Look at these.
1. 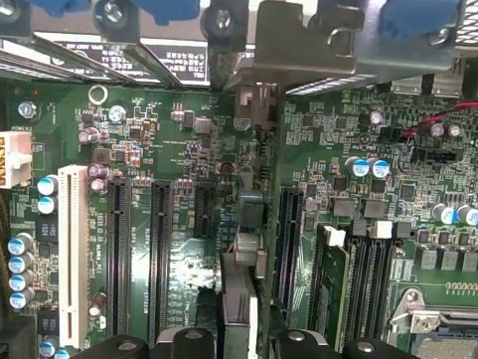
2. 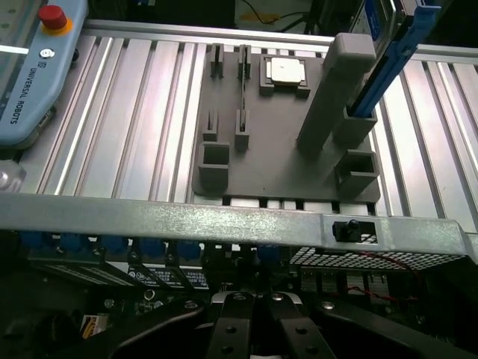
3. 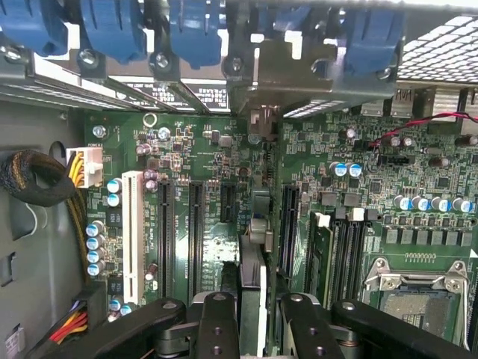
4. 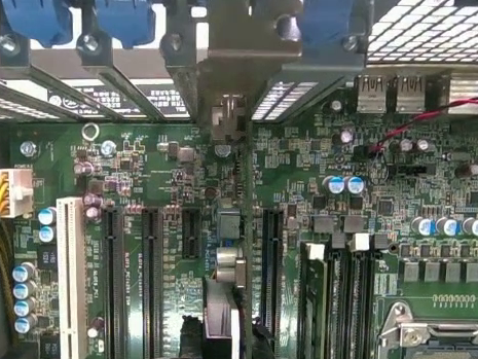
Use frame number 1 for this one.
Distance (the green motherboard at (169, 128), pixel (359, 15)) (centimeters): 12.4
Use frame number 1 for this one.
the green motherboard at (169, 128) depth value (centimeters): 18.4
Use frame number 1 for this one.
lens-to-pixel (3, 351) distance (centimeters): 17.0
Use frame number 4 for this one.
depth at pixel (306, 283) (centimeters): 20.2
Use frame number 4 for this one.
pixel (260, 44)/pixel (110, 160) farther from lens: pixel (110, 160)
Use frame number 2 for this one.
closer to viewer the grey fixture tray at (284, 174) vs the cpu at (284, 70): grey fixture tray
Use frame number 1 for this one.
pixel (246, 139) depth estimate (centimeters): 18.7
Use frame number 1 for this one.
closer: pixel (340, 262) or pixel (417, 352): pixel (340, 262)
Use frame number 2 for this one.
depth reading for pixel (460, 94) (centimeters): 41.4
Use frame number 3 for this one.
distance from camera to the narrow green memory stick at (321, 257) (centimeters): 18.7
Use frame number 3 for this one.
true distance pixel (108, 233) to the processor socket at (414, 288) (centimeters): 21.7
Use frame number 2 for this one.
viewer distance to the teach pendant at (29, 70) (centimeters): 36.2
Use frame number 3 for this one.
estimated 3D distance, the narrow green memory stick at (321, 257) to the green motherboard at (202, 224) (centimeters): 8.1
